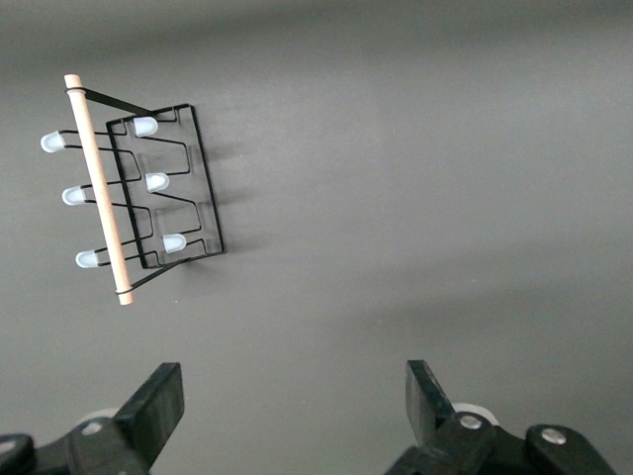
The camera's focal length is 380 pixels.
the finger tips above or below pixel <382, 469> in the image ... Above.
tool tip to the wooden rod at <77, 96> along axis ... 23.7 cm.
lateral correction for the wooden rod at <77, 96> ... Left.
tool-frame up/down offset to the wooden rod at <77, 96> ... 18.9 cm up.
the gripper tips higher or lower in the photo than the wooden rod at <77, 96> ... Lower.
